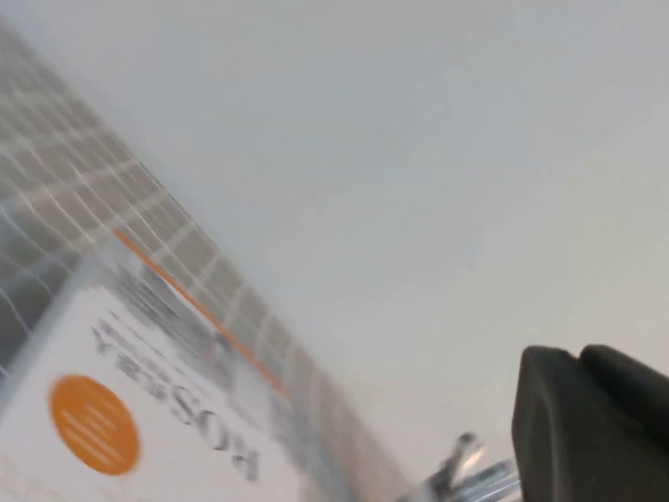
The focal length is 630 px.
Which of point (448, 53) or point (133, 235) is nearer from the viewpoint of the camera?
point (133, 235)

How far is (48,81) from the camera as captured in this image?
696 mm

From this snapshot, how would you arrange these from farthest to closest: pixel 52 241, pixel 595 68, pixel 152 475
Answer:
pixel 595 68 > pixel 52 241 > pixel 152 475

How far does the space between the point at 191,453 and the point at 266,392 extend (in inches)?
5.35

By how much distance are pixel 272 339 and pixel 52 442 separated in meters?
0.48

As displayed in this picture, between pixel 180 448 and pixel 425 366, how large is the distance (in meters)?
0.53

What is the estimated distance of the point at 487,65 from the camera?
2.202 feet

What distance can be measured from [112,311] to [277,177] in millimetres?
413

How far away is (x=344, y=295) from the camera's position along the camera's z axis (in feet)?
2.58

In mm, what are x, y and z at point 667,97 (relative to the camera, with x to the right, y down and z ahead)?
(354, -169, 666)

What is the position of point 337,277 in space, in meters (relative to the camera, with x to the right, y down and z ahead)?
(0.011, 0.023, 0.779)

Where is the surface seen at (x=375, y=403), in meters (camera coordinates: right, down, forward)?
(0.063, 0.189, 0.831)

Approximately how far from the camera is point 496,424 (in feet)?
2.73

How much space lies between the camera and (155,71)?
2.363ft

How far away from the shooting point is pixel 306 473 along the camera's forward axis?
0.57 metres

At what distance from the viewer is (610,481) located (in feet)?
0.23

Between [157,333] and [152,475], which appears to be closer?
[152,475]

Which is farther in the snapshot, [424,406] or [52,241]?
[424,406]

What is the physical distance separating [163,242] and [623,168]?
0.50m

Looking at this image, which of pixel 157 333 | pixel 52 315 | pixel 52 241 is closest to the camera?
pixel 52 315

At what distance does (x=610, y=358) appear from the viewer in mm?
108

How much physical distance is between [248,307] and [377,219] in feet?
0.60

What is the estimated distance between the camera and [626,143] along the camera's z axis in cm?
68.6
